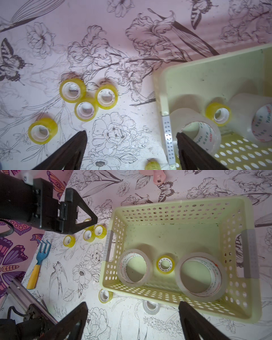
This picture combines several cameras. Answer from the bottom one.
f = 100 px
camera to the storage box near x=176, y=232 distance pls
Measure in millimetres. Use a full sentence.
The estimated depth of the storage box near x=176, y=232 from the camera is 287 mm.

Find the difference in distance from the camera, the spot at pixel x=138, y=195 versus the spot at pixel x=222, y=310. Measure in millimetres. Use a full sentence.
The extra depth of the spot at pixel x=138, y=195 over the spot at pixel x=222, y=310 is 186 mm.

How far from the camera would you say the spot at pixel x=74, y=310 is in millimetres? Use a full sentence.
The distance from the camera to the spot at pixel x=74, y=310 is 81 mm.

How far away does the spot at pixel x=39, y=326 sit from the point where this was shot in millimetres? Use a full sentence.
The range from the camera to the spot at pixel x=39, y=326 is 343 mm.

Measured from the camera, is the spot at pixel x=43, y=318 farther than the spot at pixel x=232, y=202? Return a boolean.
true

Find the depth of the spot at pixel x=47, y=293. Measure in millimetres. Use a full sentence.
The range from the camera to the spot at pixel x=47, y=293 is 403 mm.

